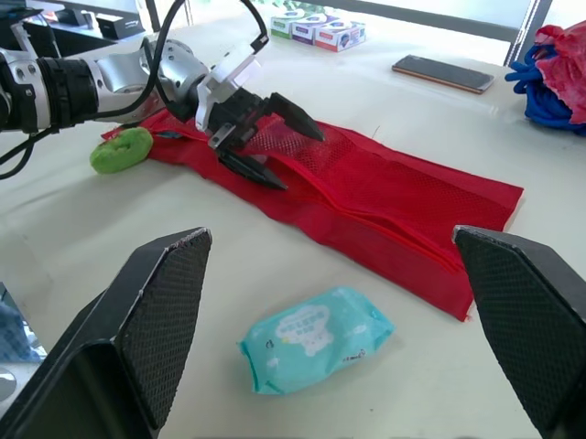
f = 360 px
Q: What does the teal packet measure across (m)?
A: Roughly 0.051 m.
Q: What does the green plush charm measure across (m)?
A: Roughly 0.036 m.
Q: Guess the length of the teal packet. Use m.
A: Roughly 0.094 m.
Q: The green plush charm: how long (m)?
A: Roughly 0.074 m.
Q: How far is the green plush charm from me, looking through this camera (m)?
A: Roughly 0.407 m.
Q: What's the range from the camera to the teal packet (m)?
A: Roughly 0.237 m.
